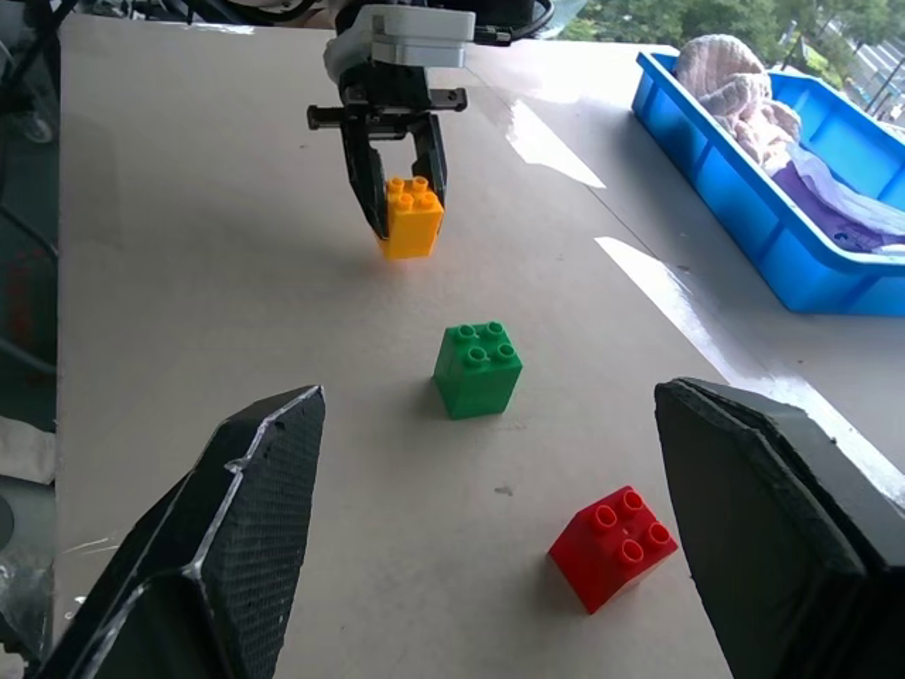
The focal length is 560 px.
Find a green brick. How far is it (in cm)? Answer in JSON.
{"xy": [478, 364], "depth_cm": 25.0}
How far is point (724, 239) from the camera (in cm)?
43.7
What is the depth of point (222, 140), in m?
0.40
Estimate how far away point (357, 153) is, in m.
0.31
